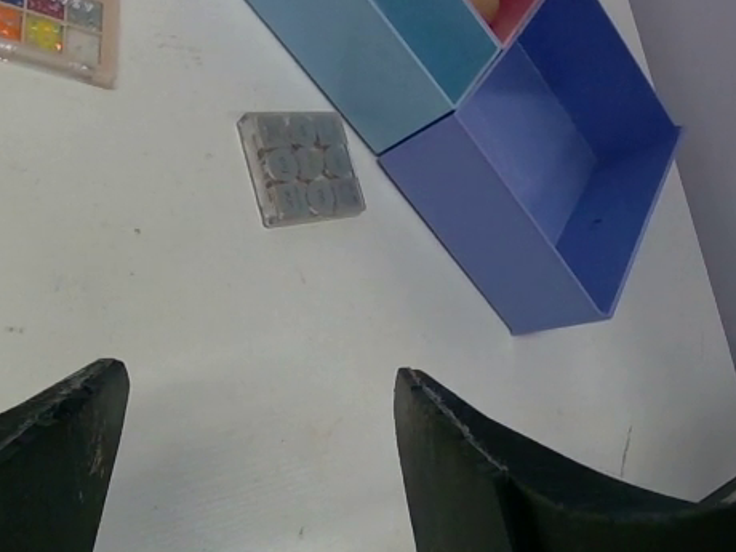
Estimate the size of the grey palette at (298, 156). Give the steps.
True size ≈ 6.6 cm
Edges: (288, 113), (315, 220)
Size in the image = sqrt((315 - 288)^2 + (220 - 113)^2) = 110 px
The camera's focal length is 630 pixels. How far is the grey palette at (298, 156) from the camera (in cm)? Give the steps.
Distance = focal length * true size / size in the image = 630 * 6.6 / 110 = 37.8 cm
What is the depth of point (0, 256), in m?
0.279
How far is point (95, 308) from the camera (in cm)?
29.8
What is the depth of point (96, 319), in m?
0.297
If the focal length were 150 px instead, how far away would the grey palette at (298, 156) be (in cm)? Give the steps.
Distance = focal length * true size / size in the image = 150 * 6.6 / 110 = 9.0 cm
